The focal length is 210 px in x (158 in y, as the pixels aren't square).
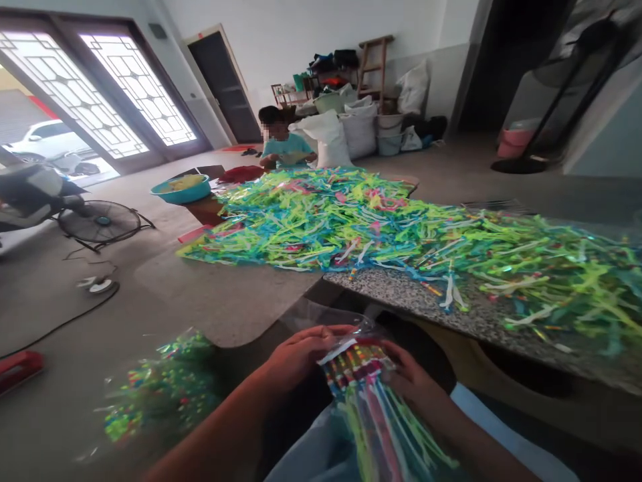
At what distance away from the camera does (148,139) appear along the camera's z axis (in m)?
4.341

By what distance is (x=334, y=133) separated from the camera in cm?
245.4

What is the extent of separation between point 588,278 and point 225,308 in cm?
84.9

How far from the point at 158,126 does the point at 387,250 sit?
5850mm

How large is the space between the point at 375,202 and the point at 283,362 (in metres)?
0.678

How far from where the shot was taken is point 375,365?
301 millimetres

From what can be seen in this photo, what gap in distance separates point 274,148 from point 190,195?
89.1cm

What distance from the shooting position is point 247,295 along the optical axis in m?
0.604

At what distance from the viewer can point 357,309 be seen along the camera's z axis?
76.1cm

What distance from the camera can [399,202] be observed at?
77.7cm

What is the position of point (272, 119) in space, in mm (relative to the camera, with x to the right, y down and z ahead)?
(-333, -1115, 1499)

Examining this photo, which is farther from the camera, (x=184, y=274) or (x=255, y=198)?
(x=255, y=198)

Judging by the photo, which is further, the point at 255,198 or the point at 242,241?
the point at 255,198

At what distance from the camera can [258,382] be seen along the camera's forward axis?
29.2cm

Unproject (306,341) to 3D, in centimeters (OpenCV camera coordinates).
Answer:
(-2.2, 19.8, 31.2)

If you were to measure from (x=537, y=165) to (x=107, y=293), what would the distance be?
380.4 cm

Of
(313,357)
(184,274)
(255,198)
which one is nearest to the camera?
(313,357)

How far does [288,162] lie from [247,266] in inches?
48.88

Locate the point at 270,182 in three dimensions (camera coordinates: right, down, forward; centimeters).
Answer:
(-23.1, -36.1, 100.5)

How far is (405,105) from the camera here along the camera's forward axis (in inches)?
105.46

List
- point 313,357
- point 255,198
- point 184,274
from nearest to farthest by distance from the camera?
1. point 313,357
2. point 184,274
3. point 255,198

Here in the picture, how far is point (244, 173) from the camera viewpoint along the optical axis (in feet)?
4.770
